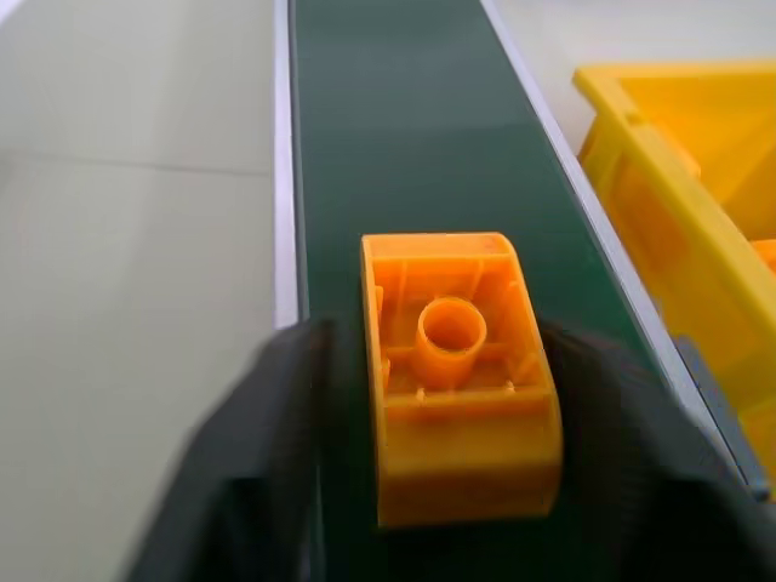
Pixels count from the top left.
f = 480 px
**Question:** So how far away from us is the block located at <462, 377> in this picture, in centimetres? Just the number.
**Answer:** 9.6

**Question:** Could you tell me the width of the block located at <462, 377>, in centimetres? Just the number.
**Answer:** 3.3

